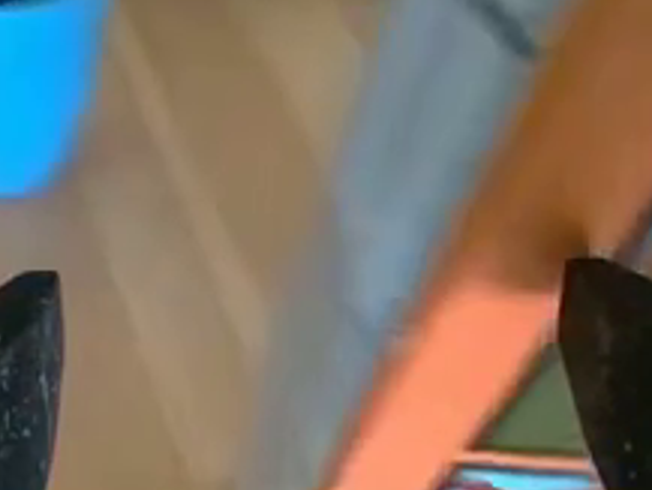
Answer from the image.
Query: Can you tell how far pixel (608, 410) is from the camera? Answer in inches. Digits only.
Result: 3.9
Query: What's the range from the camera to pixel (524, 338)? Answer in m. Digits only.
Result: 0.132
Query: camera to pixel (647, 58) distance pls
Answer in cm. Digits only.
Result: 9.8
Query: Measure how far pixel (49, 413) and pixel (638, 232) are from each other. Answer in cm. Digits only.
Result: 6.9
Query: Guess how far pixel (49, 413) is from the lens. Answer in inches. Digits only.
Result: 3.9
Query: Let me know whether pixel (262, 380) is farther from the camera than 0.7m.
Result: Nope
